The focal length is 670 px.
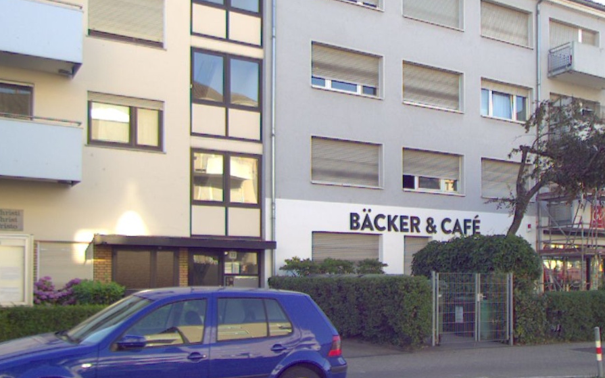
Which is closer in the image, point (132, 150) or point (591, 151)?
point (591, 151)

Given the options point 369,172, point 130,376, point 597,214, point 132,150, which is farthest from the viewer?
point 597,214

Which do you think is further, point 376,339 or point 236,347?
point 376,339

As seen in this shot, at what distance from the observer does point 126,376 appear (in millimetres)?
6251

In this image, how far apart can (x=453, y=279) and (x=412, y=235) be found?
18.9 ft

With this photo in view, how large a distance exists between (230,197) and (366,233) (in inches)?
180

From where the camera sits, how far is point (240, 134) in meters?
19.9

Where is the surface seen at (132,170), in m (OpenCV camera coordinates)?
(-4.49, -0.43, 18.22)

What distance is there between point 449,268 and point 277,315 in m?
10.3

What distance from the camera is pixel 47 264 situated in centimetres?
1712

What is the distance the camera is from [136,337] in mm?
6279

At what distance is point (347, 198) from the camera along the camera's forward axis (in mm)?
21099

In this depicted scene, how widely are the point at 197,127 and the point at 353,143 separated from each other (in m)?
5.20

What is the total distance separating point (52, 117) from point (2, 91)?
292 cm

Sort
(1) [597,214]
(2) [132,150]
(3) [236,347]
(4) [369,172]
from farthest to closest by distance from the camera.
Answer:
(1) [597,214] > (4) [369,172] > (2) [132,150] > (3) [236,347]

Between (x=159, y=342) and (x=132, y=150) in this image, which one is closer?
(x=159, y=342)

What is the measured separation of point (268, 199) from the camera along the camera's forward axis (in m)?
19.7

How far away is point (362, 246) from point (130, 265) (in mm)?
7428

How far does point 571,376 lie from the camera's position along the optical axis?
9.91m

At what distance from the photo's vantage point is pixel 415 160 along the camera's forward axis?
22.8m

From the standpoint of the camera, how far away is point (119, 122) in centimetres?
1858

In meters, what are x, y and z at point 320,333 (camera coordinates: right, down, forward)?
(0.20, 1.55, 7.29)

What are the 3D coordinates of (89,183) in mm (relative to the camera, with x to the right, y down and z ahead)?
(-5463, -99, 17709)
